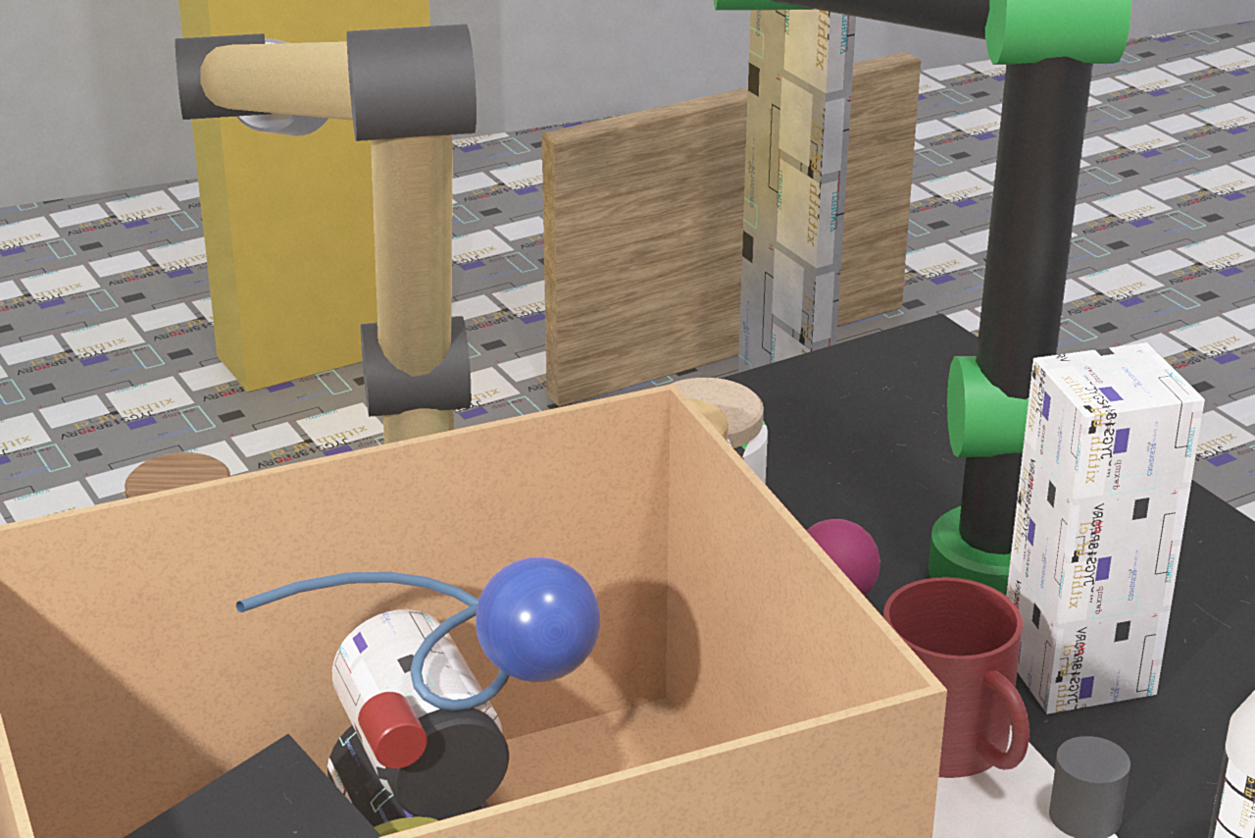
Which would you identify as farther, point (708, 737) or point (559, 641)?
point (708, 737)

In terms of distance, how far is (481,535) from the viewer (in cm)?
119.1

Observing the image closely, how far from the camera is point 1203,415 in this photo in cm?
318.5

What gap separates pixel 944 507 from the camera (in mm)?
1495

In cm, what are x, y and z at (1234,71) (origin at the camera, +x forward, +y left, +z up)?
(436.8, -123.9, 70.9)

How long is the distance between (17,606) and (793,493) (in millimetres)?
599

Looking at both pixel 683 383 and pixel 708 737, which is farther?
pixel 683 383

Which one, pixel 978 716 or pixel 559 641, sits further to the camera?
pixel 978 716

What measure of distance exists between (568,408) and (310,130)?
662mm

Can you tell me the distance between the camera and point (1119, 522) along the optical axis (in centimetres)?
123.7

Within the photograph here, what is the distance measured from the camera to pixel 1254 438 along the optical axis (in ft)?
10.268

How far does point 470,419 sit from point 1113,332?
104.3 cm

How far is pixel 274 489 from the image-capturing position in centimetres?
112.3

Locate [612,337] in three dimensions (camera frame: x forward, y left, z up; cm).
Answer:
(318.6, 2.3, 12.2)

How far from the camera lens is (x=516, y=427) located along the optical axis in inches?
45.86

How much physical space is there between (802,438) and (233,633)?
55.0 cm

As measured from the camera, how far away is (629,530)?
1231mm
